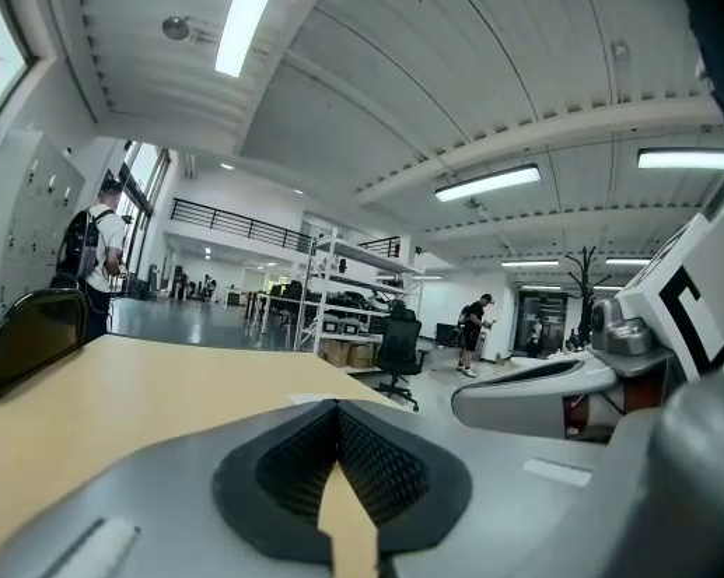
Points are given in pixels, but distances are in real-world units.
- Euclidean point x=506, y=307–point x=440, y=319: 1.87 metres
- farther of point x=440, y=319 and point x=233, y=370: Point x=440, y=319
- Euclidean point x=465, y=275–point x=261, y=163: 5.51 metres
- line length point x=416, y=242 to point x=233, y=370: 4.30 metres
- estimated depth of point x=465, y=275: 5.71 metres
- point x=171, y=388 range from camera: 0.37 metres
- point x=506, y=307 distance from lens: 5.34 metres
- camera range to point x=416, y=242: 4.40 metres
